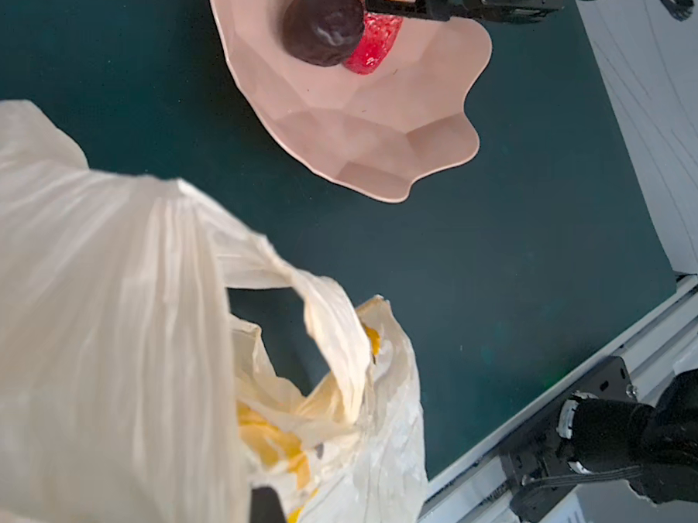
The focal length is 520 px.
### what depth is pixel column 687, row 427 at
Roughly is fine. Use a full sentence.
Seen from the camera, pixel column 687, row 427 lies at a depth of 430mm.

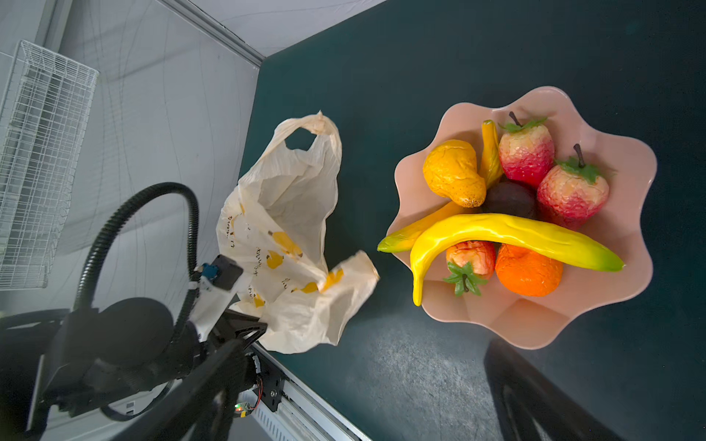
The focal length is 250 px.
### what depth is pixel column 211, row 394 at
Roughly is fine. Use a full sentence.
Seen from the camera, pixel column 211, row 394 lies at a depth of 79mm.

